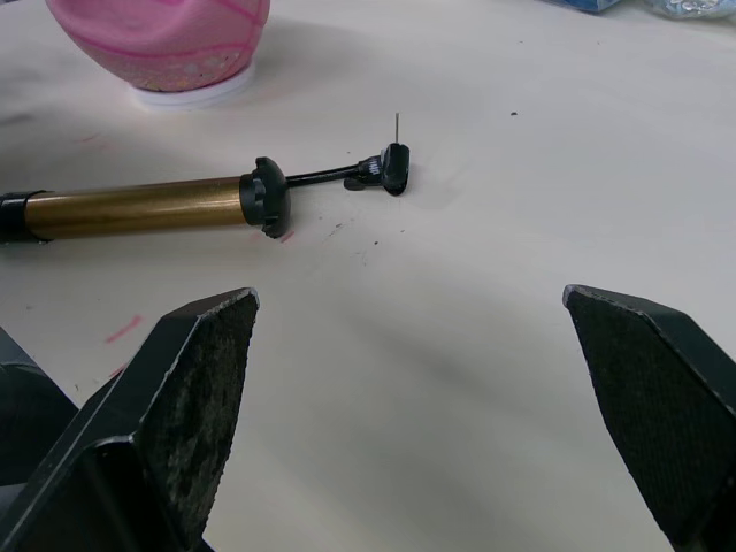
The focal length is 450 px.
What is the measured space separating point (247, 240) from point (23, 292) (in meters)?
0.126

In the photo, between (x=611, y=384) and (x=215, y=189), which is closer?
(x=611, y=384)

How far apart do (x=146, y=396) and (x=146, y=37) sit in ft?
1.173

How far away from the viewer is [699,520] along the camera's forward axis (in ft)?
0.204

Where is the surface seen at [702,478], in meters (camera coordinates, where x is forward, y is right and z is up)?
(0.062, 0.046, -0.028)

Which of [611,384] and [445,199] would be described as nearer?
[611,384]

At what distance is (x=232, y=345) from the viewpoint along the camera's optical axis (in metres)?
0.086

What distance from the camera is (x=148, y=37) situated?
33.0cm

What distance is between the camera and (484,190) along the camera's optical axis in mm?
292

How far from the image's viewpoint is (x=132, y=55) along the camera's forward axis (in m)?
0.339

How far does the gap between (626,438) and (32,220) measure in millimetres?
311

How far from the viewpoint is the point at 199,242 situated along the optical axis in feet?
0.897

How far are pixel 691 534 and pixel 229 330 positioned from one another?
3.15 inches

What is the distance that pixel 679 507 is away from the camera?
66 mm

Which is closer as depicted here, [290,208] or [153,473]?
[153,473]

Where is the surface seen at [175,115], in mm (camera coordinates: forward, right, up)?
(392, -168, 138)

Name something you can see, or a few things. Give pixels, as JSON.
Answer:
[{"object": "needle", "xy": [397, 130]}]

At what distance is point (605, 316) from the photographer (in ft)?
0.286
